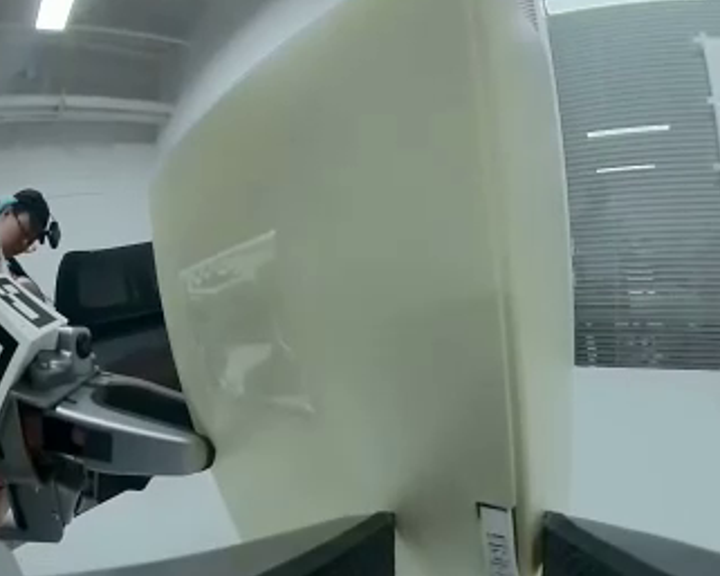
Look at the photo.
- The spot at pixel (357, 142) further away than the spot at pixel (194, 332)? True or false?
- False
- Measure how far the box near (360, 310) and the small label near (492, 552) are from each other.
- 82 millimetres
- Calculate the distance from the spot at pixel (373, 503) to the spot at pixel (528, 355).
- 74 millimetres
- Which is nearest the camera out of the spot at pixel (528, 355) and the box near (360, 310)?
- The spot at pixel (528, 355)
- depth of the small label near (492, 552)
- 74 millimetres
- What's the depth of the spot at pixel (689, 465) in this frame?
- 220 millimetres
